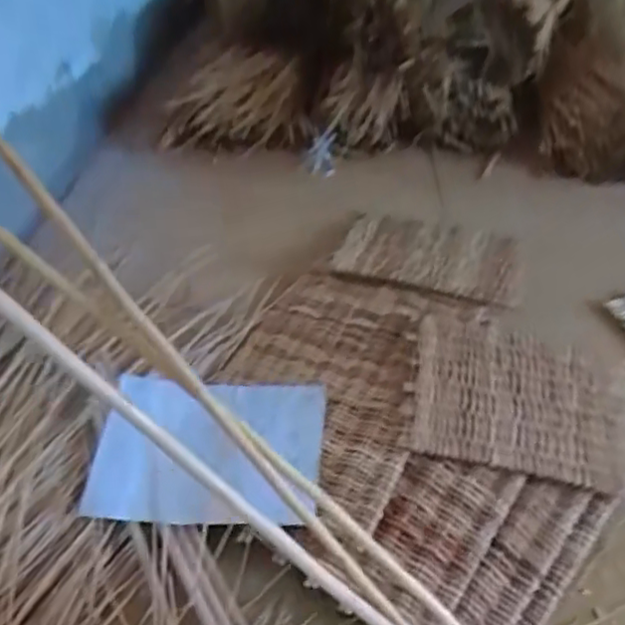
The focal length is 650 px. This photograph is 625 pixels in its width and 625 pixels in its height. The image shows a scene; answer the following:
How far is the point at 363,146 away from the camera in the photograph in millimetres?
1414

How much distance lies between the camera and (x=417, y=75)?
4.481ft

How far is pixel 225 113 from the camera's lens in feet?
4.414

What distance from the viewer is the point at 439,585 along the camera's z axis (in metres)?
0.783

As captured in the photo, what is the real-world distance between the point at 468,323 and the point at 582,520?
0.329 m

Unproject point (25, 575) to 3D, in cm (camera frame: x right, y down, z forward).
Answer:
(-36.5, 33.4, 82.8)

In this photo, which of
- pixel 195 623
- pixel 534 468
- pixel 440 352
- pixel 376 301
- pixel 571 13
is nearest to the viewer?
pixel 195 623

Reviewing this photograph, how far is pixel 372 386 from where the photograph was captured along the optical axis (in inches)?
38.39

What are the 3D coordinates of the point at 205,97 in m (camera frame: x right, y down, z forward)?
(-0.224, -0.452, 1.366)

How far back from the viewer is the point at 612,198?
133.2cm

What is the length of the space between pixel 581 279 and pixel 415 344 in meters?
0.378

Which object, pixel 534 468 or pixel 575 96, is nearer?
pixel 534 468

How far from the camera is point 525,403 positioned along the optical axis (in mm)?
932

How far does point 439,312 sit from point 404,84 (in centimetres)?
59.0

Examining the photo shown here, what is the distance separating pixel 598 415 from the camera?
0.929 m

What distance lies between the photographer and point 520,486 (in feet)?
2.840

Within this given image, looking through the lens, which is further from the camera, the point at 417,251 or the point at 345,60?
the point at 345,60

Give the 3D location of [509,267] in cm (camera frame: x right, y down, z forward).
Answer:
(33.8, -7.8, 112.1)

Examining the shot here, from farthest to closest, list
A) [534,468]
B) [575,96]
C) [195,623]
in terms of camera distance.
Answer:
[575,96] → [534,468] → [195,623]

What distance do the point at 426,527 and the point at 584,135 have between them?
34.92 inches

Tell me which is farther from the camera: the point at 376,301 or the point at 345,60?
the point at 345,60

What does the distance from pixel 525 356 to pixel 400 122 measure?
661 mm

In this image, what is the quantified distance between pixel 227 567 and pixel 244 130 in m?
0.940
